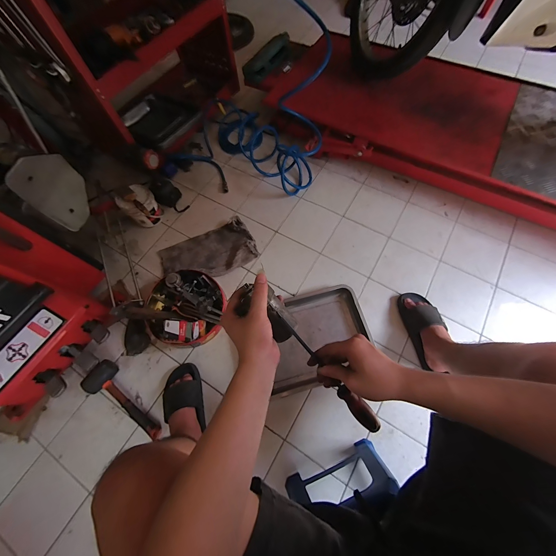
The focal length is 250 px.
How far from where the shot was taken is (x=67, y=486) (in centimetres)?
68.0

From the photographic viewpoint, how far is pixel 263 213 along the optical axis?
3.251ft

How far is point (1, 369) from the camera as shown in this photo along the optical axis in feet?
1.919

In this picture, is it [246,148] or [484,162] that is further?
[246,148]

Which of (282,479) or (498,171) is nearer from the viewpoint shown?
(282,479)

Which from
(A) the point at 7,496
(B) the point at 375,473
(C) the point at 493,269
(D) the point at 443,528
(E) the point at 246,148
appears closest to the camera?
(D) the point at 443,528

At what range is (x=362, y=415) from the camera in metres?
0.422

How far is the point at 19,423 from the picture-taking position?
73.3 centimetres

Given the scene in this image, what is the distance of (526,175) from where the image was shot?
816mm

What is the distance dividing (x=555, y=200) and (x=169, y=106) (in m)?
1.605

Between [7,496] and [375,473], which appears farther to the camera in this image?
[7,496]

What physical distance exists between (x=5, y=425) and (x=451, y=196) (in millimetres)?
1736

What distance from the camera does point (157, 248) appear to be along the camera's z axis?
3.174 feet

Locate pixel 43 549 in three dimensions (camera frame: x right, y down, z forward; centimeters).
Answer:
(-60.6, 70.2, 63.7)

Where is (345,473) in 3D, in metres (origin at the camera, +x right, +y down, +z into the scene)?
(0.186, 0.541, 0.683)

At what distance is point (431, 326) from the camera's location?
0.737 metres

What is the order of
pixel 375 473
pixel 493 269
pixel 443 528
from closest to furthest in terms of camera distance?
pixel 443 528
pixel 375 473
pixel 493 269

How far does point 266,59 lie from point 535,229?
4.123 feet

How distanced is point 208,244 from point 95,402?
0.615 m

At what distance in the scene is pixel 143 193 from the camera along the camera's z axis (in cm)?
92.5

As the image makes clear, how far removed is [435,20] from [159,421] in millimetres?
1596

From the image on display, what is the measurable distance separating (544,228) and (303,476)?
122.9 centimetres

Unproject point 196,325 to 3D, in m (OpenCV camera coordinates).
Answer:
(-0.264, 0.154, 0.797)
